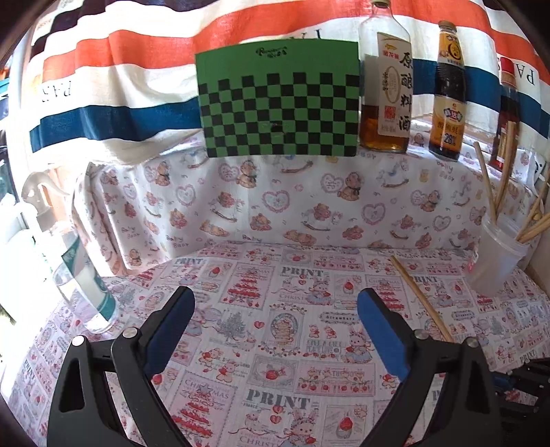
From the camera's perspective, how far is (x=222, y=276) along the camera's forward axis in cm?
27.3

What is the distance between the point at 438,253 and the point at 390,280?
12.8 centimetres

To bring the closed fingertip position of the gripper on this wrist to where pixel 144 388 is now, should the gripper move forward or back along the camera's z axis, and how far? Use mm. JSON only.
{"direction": "back", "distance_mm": 90}

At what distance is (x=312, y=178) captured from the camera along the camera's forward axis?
0.253 m

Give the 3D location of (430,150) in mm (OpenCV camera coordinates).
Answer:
(258, -131, 258)

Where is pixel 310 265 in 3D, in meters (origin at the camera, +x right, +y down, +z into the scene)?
(0.051, 0.049, 0.283)

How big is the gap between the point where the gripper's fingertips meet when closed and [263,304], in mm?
114

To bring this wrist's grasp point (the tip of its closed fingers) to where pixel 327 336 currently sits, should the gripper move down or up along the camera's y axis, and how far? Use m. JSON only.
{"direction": "down", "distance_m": 0.074}

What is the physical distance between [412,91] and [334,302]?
11.36 inches

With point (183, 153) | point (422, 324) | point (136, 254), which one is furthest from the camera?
point (136, 254)

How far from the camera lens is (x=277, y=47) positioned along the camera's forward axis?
15.2cm

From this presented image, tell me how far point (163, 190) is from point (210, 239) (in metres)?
0.110

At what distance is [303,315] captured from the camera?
21.6cm

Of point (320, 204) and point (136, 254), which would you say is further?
point (136, 254)

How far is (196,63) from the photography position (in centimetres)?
16.7

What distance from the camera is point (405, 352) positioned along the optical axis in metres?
0.057

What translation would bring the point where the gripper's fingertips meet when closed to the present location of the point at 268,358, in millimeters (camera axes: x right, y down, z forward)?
(-5, 87, 44)

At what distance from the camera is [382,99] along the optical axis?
0.193 m

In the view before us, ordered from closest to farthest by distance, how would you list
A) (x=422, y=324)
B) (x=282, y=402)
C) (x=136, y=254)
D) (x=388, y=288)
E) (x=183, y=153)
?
(x=282, y=402)
(x=422, y=324)
(x=388, y=288)
(x=183, y=153)
(x=136, y=254)

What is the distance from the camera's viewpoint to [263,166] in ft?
0.834

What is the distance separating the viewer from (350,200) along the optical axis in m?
0.260

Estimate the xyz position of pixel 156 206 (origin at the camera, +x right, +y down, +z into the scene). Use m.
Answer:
(-0.190, -0.038, 0.304)

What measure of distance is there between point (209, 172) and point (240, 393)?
0.259 m

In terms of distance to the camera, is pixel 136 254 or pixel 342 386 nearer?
pixel 342 386

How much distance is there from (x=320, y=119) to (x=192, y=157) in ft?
0.581

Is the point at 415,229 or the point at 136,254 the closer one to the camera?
the point at 415,229

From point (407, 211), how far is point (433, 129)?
15.1 cm
